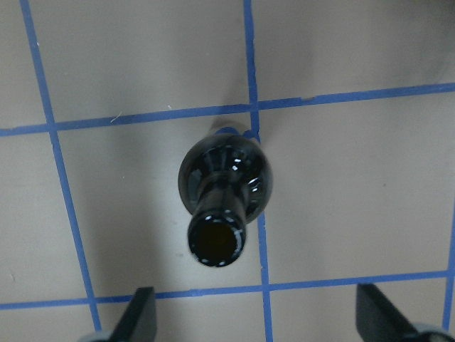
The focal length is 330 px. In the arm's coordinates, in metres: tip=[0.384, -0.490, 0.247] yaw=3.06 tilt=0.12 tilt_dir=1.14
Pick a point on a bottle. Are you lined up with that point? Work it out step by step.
Bottle: pixel (225, 174)
Where the gripper would land: (247, 176)
Error right in the image ≈ -0.018 m
Error up in the image ≈ 0.044 m
Image right, in the arm's axes = (cos(yaw), sin(yaw)) = (cos(3.06), sin(3.06)) = (-0.997, 0.082)
Image up, in the arm's axes = (-sin(yaw), cos(yaw)) = (-0.082, -0.997)
Move = error right * image right + error up * image up = -0.018 * (-0.997, 0.082) + 0.044 * (-0.082, -0.997) = (0.014, -0.045) m
New position = tip + move = (0.384, -0.490) + (0.014, -0.045) = (0.398, -0.535) m
Distance to move = sqrt(0.014^2 + (-0.045)^2) = 0.047 m
Lined up (within 0.02 m)? 0.047 >= 0.02, so no
